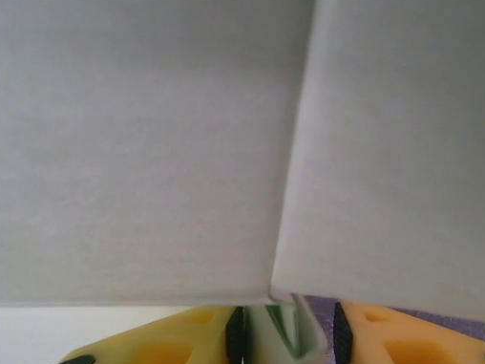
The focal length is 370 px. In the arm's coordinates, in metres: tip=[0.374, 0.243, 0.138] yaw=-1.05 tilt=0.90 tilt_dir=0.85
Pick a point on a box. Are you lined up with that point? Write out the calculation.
Box: pixel (140, 120)
Where the gripper would land if it went straight down: (288, 314)
Offset right in the image ≈ 0.001 m
Offset up in the image ≈ 0.025 m
Image right, in the arm's axes = (cos(yaw), sin(yaw)) = (cos(-1.05), sin(-1.05)) = (0.498, -0.867)
Image up, in the arm's axes = (-sin(yaw), cos(yaw)) = (0.867, 0.498)
Move = offset right * image right + offset up * image up = 0.001 * (0.498, -0.867) + 0.025 * (0.867, 0.498) = (0.022, 0.012) m
Target = tip + move = (0.374, 0.243) + (0.022, 0.012) = (0.396, 0.255) m
Distance to move = sqrt(0.022^2 + 0.012^2) = 0.025 m
Lined up (within 0.02 m)? 0.025 >= 0.02, so no
